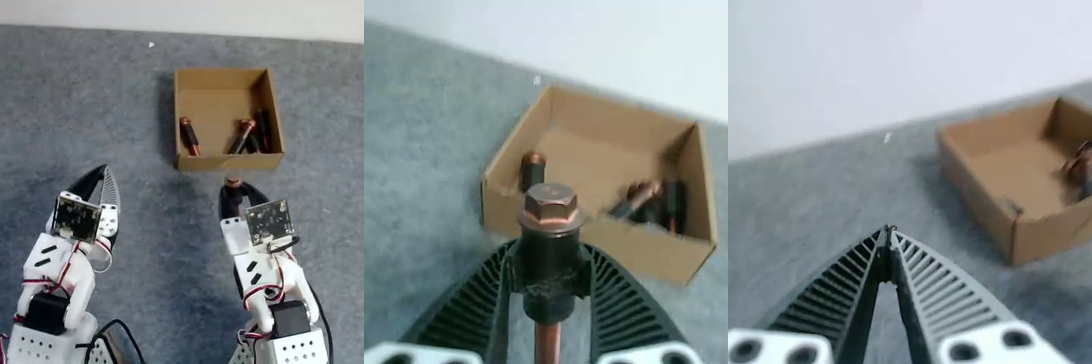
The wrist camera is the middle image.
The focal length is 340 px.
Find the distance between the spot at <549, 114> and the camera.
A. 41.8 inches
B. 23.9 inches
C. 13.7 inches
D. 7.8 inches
C. 13.7 inches

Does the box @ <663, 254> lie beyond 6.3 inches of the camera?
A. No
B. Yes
B. Yes

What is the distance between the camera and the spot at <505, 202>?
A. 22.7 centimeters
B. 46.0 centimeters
A. 22.7 centimeters

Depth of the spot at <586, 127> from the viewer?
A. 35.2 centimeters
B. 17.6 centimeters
A. 35.2 centimeters

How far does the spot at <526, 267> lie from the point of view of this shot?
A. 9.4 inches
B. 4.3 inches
B. 4.3 inches

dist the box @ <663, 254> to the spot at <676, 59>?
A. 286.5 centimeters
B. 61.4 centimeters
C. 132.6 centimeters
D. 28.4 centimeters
D. 28.4 centimeters

